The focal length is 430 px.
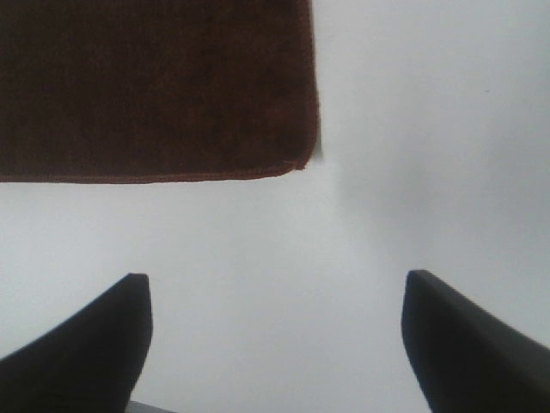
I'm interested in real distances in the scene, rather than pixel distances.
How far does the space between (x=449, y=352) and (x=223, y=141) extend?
0.165m

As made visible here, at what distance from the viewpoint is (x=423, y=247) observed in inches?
8.01

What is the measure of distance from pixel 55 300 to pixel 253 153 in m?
0.193

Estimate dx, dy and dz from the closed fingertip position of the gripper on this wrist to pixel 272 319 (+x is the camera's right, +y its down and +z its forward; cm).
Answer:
(-0.2, 4.1, 12.3)

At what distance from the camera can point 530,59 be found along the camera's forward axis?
177mm

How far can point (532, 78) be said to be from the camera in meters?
0.178

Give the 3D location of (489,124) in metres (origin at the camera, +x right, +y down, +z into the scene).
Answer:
(0.092, -0.029, 0.186)

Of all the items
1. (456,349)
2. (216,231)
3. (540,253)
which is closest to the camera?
(456,349)

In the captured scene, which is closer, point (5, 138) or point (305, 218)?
point (305, 218)

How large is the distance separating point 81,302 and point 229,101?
181 mm

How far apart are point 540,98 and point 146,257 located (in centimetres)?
22.7

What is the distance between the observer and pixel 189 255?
260 mm

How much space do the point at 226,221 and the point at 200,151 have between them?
0.042 metres

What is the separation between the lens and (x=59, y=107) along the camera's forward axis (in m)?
0.273

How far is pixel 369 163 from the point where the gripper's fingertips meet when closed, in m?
0.110

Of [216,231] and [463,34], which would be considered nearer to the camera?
[463,34]

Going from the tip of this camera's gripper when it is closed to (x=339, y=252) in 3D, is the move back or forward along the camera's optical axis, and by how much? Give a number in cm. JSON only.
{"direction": "forward", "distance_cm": 10.2}

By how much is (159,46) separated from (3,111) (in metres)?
0.132

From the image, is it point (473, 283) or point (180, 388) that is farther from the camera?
point (180, 388)

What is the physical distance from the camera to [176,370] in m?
0.277

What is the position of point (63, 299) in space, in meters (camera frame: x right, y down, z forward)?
(-0.150, 0.076, 0.306)

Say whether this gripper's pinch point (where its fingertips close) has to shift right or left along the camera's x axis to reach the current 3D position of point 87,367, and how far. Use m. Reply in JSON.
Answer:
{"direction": "left", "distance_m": 0.036}

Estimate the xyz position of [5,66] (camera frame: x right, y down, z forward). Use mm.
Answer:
(-177, -82, 285)

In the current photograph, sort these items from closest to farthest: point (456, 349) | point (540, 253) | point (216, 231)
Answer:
1. point (456, 349)
2. point (540, 253)
3. point (216, 231)

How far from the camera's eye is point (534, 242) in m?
0.184

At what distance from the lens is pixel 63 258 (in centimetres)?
29.9

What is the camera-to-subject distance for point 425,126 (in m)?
0.195
